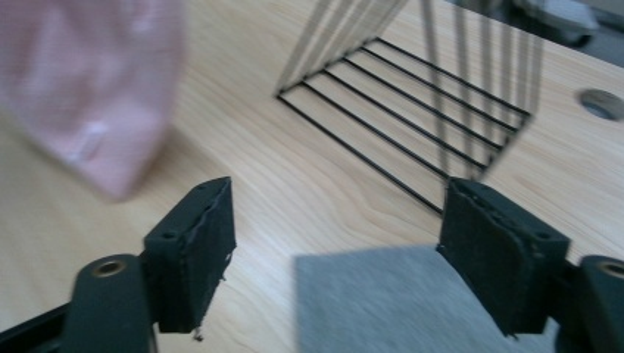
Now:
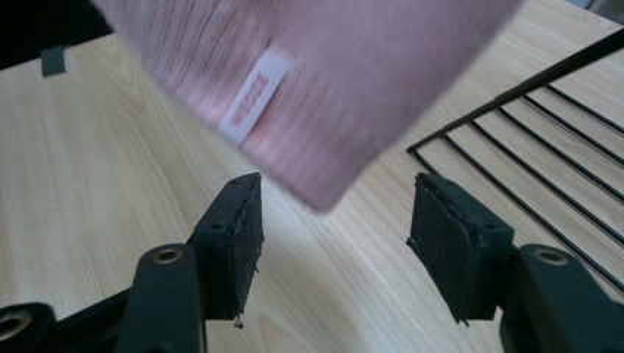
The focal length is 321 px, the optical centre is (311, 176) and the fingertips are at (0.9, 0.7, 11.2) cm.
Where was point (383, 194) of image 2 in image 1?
[261, 135]
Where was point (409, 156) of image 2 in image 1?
[280, 103]
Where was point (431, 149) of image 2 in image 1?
[298, 96]
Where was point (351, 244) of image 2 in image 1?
[227, 166]
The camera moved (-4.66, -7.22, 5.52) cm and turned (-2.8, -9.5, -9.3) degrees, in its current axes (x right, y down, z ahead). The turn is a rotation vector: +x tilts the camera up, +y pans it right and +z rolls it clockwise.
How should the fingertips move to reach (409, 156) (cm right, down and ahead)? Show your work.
Match in image 1: (280, 103)
Lens distortion: small
Without the rotation = (280, 103) rotated by (2.8, 9.5, 9.3) degrees = (347, 86)
Parallax in y = 86 - 156 = -70 px
Pixels from centre = 86 - 176 = -90 px
Depth = (focal length * move down - pixels from centre * move ahead) / parallax = (321 * (-7.22) - (-90) * 5.52) / (-70) = (-2317.62 - (-496.8)) / (-70) = -1820.82 / (-70) = 26.0 cm
Right of the camera = (x - centre x) * depth / focal length = (409 - 311) * 26.0 / 321 = 7.9 cm
Down from the camera = (y - centre y) * depth / focal length = (156 - 176) * 26.0 / 321 = -1.6 cm
Offset = (right, down, depth) - fingertips = (7.9, -1.6, 26.0) - (0.9, 0.7, 11.2) = (7.0, -2.3, 14.8) cm
Is that point where the fingertips would close? no
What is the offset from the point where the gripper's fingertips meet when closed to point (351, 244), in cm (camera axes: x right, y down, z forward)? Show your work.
Match in image 1: (227, 166)
Lens distortion: small
Without the rotation = (227, 166) rotated by (2.8, 9.5, 9.3) degrees = (285, 142)
Parallax in y = 142 - 244 = -102 px
Pixels from centre = 142 - 176 = -34 px
Depth = (focal length * move down - pixels from centre * move ahead) / parallax = (321 * (-7.22) - (-34) * 5.52) / (-102) = (-2317.62 - (-187.68)) / (-102) = -2129.94 / (-102) = 20.9 cm
Right of the camera = (x - centre x) * depth / focal length = (351 - 311) * 20.9 / 321 = 2.6 cm
Down from the camera = (y - centre y) * depth / focal length = (244 - 176) * 20.9 / 321 = 4.4 cm
Offset = (right, down, depth) - fingertips = (2.6, 4.4, 20.9) - (0.9, 0.7, 11.2) = (1.7, 3.7, 9.7) cm
Is that point where the fingertips would close? no
